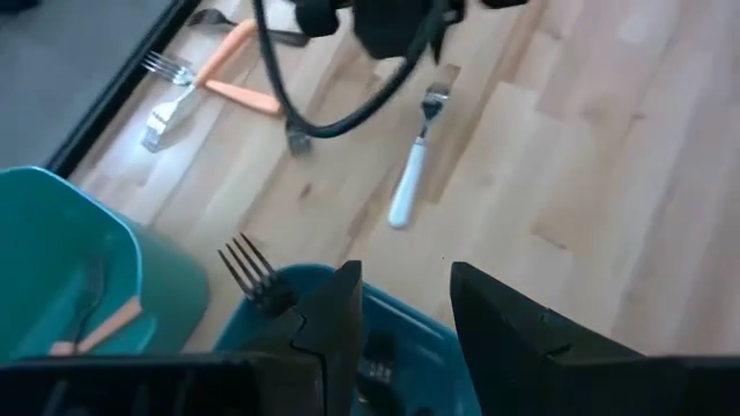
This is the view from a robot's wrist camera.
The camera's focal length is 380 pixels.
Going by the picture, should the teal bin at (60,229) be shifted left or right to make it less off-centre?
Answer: right
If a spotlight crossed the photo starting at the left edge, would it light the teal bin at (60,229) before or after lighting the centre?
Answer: before
